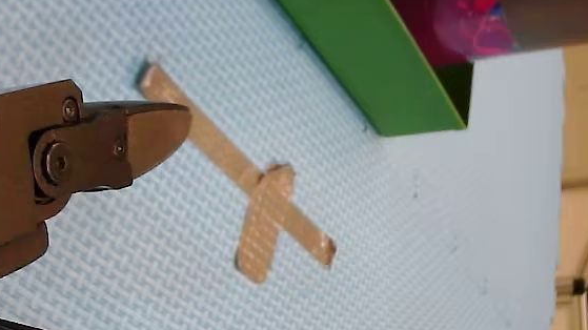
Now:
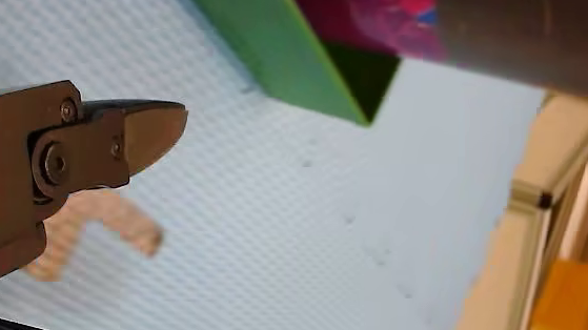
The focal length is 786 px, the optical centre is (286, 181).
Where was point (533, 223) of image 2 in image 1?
[573, 312]
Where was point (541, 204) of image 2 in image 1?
[575, 291]
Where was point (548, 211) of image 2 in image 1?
[583, 296]
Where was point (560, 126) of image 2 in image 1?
[572, 218]
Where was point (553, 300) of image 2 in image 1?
out of view
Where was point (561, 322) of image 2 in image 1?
out of view
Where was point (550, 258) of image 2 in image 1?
out of view
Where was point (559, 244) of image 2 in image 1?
out of view
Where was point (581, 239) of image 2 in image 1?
out of view
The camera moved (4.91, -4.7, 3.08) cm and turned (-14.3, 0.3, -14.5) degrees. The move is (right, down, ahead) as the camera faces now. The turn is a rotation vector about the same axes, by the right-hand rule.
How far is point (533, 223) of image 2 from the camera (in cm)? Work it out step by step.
In image 1: (573, 312)
Lens distortion: too large to triangulate
Depth ≈ 146.9 cm
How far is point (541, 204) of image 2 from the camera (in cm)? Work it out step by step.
In image 1: (575, 291)
Lens distortion: too large to triangulate
Depth ≈ 145.7 cm
